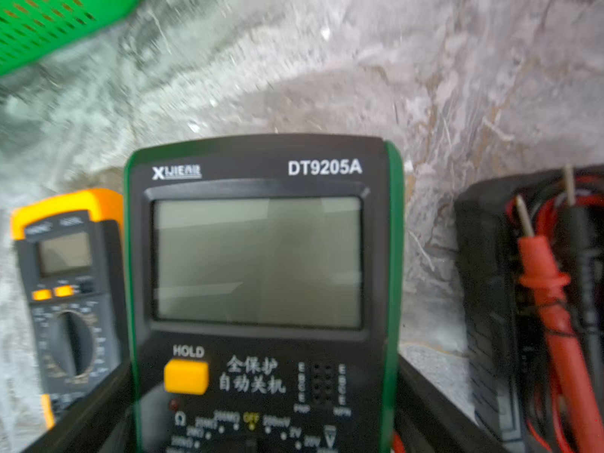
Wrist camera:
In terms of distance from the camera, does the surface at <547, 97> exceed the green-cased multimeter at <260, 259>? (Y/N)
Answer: Y.
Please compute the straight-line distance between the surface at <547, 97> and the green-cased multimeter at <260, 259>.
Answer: 17.0 centimeters.
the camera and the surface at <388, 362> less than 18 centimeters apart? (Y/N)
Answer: Y.
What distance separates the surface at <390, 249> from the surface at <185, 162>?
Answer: 6.6 centimeters.
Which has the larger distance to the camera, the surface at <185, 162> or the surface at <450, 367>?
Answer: The surface at <450, 367>.
